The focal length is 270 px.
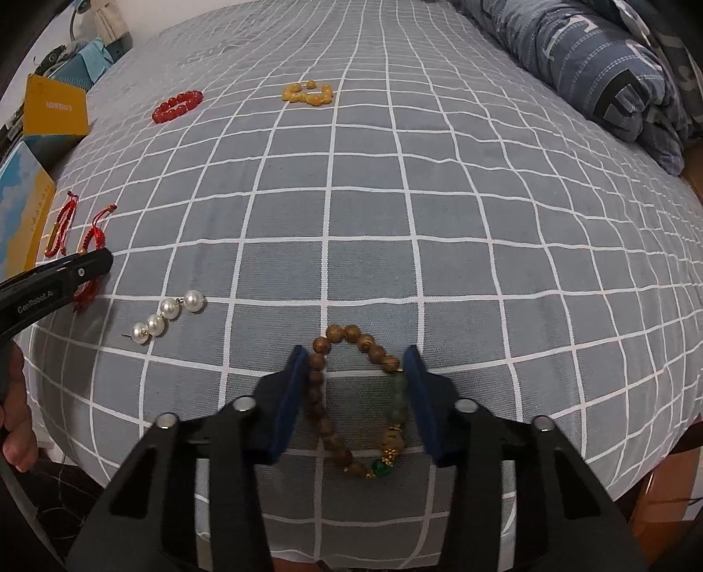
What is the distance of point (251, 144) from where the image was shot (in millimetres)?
184

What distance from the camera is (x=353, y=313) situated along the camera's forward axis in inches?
5.18

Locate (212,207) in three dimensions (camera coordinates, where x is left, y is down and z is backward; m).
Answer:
(0.098, -0.052, -0.157)

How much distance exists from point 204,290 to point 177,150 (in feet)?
0.529

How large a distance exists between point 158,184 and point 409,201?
0.663 ft

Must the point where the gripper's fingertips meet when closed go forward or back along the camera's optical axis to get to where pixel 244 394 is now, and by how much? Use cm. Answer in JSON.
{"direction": "back", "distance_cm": 1.9}

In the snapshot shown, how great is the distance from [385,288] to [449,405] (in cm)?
7.1

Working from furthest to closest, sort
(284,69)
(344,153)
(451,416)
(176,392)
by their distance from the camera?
(284,69) > (344,153) > (176,392) > (451,416)

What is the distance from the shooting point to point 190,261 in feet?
0.461

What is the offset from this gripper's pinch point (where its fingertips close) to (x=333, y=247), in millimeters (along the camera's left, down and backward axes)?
(15, -57, -17)

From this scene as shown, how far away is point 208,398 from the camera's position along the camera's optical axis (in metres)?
0.108

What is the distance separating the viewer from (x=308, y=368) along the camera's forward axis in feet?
0.355

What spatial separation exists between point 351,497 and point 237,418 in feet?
0.219

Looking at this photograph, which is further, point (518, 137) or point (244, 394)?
point (518, 137)

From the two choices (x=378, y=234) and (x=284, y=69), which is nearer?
(x=378, y=234)

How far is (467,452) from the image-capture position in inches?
2.23

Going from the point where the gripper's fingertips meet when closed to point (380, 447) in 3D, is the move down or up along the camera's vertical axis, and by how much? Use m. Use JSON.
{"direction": "down", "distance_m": 0.033}

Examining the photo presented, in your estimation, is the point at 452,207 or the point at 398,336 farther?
the point at 452,207

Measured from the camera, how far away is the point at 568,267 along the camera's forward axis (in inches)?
5.71

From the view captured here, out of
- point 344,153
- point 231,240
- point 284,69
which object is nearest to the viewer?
point 231,240

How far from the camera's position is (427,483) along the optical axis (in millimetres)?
94

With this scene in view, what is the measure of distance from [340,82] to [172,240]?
0.778 feet

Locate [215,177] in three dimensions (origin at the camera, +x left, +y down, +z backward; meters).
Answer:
(0.106, -0.080, -0.169)

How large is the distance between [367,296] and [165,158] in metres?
0.225

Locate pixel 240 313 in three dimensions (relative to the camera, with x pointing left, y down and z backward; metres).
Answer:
(0.060, 0.014, -0.129)

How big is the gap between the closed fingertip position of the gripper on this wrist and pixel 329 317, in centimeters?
2.6

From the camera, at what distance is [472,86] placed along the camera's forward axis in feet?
0.810
